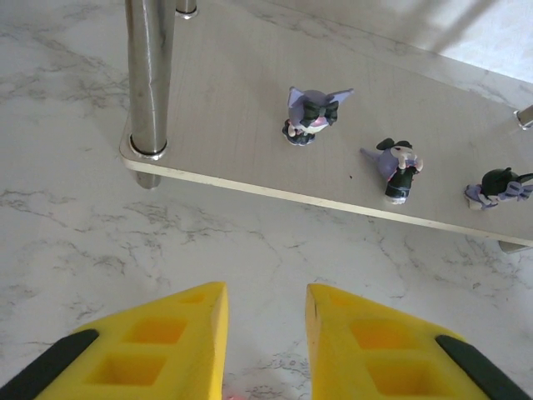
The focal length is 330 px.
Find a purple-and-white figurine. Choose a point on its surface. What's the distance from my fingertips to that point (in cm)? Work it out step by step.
Where the fingertips would meet: pixel (268, 300), depth ~ 9.5 cm
Purple-and-white figurine: pixel (502, 185), depth ~ 30.8 cm
Forward = object depth - fingertip depth = 30.8 - 9.5 = 21.3 cm
Right of the fingertips ~ 22.6 cm
Down from the fingertips ~ -4.2 cm
Total distance = sqrt(forward**2 + right**2 + down**2) = sqrt(21.3**2 + 22.6**2 + (-4.2)**2) = 31.3 cm
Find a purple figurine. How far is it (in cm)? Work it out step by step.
Location: (398, 164)
Edge pixels: (384, 141), (409, 189)
Apparent size = sqrt((409 - 384)**2 + (189 - 141)**2) = 54 px
Real size ~ 5.1 cm
Depth = focal length * real size / apparent size = 330 * 5.1 / 54 = 31.2 cm
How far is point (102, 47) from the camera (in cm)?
34.8
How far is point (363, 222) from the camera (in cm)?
37.2
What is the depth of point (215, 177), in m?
0.26
